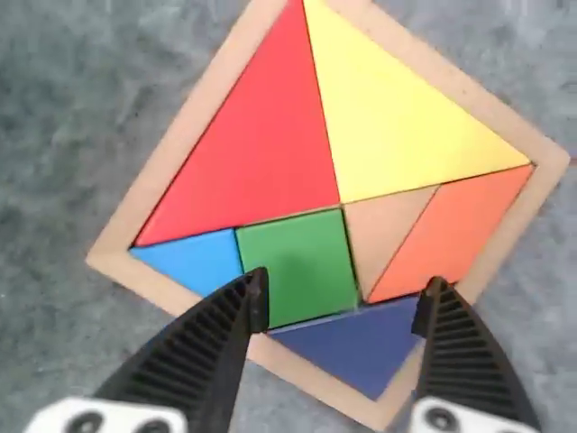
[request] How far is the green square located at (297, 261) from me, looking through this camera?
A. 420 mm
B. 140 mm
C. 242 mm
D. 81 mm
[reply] B. 140 mm
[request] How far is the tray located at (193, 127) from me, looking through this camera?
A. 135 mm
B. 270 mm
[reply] A. 135 mm
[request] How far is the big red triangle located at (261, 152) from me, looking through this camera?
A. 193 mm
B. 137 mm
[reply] B. 137 mm
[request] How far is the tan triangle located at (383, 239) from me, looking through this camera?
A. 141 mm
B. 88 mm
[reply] A. 141 mm
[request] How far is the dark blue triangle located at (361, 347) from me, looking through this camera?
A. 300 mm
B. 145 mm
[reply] B. 145 mm
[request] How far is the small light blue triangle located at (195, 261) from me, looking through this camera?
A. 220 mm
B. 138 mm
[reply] B. 138 mm
